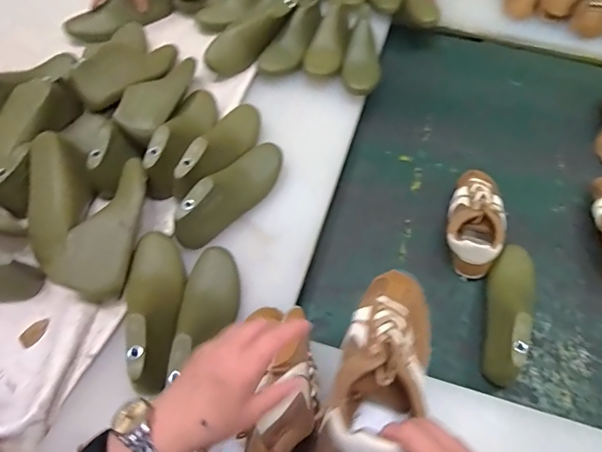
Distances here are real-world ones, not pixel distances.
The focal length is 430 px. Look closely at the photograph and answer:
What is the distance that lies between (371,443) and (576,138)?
2.718 feet

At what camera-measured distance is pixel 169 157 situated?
2.316ft

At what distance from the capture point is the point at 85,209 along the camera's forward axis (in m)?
0.69

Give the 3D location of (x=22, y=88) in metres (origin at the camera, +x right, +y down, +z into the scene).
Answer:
(-0.473, -0.233, 0.757)

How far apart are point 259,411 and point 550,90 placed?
0.96 metres

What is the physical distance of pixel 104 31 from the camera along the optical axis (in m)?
0.96

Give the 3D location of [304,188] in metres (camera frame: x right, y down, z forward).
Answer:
(0.008, -0.066, 0.762)

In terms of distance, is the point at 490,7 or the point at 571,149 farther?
the point at 490,7

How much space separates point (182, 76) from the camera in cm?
82.1

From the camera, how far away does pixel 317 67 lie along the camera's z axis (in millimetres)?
905

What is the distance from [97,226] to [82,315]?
0.13 meters

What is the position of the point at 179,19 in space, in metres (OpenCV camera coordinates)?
(-0.277, -0.468, 1.008)

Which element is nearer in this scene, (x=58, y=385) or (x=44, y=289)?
(x=58, y=385)

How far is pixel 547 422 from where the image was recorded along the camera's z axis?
561 millimetres

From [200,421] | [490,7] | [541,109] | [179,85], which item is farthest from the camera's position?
[490,7]

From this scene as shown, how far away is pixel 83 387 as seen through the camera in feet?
1.90

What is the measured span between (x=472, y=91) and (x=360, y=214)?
43.1 centimetres

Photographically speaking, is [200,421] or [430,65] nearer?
[200,421]

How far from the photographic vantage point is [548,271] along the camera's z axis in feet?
2.37

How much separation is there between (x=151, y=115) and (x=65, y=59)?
0.26 metres

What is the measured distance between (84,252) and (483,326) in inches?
23.96

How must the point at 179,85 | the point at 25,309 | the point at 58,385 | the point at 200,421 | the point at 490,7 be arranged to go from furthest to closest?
the point at 490,7, the point at 179,85, the point at 25,309, the point at 58,385, the point at 200,421

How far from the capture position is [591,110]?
0.92m
